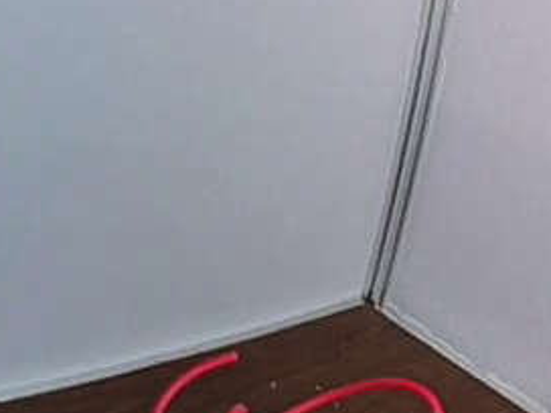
What's the camera's distance to point 329,343 (cm)? about 95.0 centimetres
Please compute the straight-line distance between point 329,343 and point 408,345. [cm] about 12.2 centimetres
Estimate the distance from the camera to point 246,79. [cm] about 79.7 centimetres
what is distance between point 266,339 and point 77,25
[cm] about 50.3 centimetres
